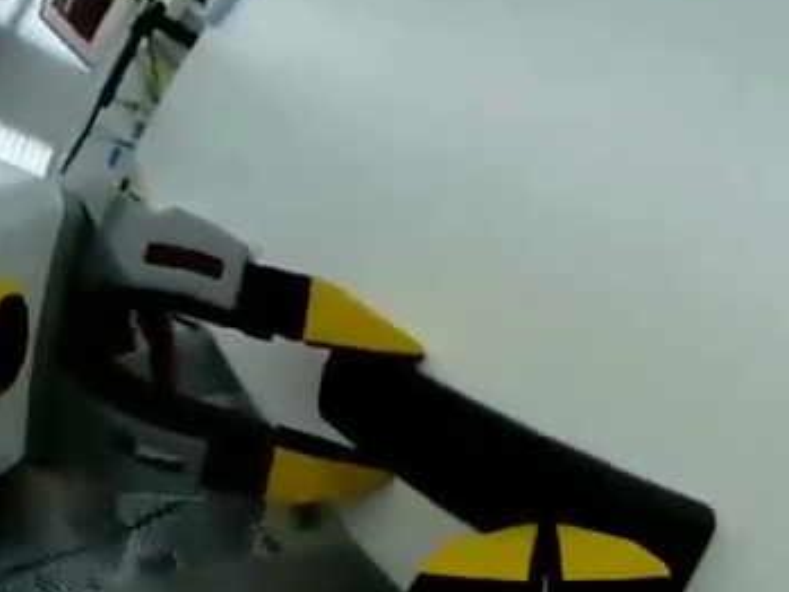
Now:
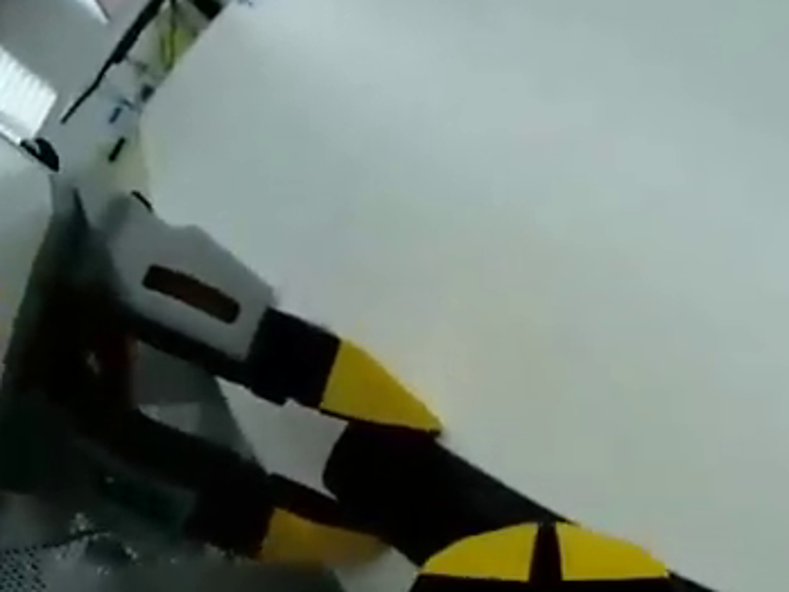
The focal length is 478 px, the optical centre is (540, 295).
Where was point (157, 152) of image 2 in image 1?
[155, 174]
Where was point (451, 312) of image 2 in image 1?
[420, 249]
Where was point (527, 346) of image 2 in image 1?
[488, 264]
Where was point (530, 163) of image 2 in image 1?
[478, 107]
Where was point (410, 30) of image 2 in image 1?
[368, 16]
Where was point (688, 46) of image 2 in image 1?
out of view
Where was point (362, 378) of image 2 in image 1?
[341, 311]
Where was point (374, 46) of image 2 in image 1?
[337, 37]
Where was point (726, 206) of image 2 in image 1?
[657, 109]
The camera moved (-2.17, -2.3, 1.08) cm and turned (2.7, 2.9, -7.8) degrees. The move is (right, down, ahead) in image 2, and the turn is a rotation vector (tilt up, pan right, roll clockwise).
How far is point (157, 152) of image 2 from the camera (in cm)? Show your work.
Match in image 1: (155, 174)
Lens distortion: too large to triangulate
Depth ≈ 36.3 cm
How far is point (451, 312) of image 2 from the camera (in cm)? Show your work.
Match in image 1: (420, 249)
Lens distortion: small
With the camera's turn undone = (420, 249) rotated by (-2.7, -2.9, 7.8) degrees = (401, 253)
Shift in y = 253 - 312 = -59 px
Pixels from centre = 253 - 295 = -42 px
Depth = (focal length * move down - pixels from centre * move ahead) / shift = (478 * (-2.3) - (-42) * 1.08) / (-59) = (-1099.4 - (-45.36)) / (-59) = -1054.04 / (-59) = 17.9 cm
